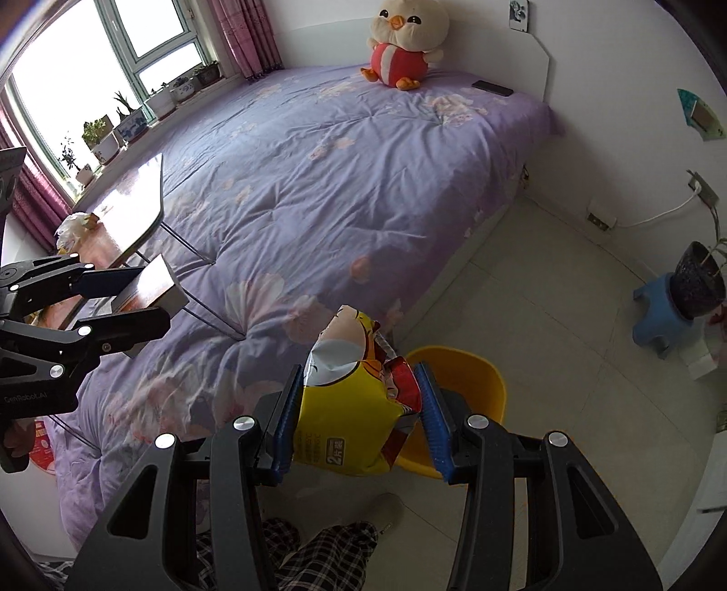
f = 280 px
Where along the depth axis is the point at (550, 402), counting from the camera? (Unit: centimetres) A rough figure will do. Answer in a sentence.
I'd estimate 70 cm.

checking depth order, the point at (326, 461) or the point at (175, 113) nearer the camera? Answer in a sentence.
I'd say the point at (326, 461).

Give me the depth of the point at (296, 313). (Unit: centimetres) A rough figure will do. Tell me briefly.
Looks like 42 cm.

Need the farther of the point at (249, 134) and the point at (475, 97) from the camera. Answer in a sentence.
The point at (249, 134) lies farther out.

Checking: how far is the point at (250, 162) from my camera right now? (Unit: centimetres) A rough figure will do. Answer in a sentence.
It's 77 cm away.

